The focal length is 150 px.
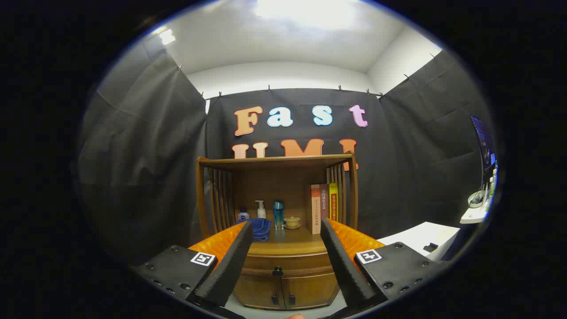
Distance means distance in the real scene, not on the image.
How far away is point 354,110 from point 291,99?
69.9 centimetres

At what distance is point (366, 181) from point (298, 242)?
979 millimetres

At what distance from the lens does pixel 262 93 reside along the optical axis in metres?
1.43

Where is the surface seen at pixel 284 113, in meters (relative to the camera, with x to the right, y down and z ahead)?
(-0.027, -0.594, 1.369)

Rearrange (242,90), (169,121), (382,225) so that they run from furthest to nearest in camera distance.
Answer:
(242,90), (382,225), (169,121)

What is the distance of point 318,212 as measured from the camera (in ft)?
2.17

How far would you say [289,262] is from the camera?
1.480 feet

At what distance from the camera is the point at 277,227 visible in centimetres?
77.7

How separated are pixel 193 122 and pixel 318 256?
1.52 meters

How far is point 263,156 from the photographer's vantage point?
4.223 feet

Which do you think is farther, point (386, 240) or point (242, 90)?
point (242, 90)

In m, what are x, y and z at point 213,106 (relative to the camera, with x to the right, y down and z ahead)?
(-0.864, -0.788, 1.406)

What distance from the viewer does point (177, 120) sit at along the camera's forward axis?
2.880ft

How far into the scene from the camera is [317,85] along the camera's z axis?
150.6 centimetres

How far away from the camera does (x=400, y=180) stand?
1198 mm

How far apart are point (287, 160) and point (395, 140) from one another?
146.2 cm

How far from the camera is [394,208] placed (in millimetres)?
1152

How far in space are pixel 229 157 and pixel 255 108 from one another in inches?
25.11

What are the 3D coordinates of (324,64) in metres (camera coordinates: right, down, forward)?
(0.684, -2.154, 1.995)

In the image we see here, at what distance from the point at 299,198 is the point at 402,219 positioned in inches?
50.03

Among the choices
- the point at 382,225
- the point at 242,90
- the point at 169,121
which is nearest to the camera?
the point at 169,121

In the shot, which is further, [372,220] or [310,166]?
[372,220]

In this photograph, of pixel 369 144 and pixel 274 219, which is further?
pixel 369 144
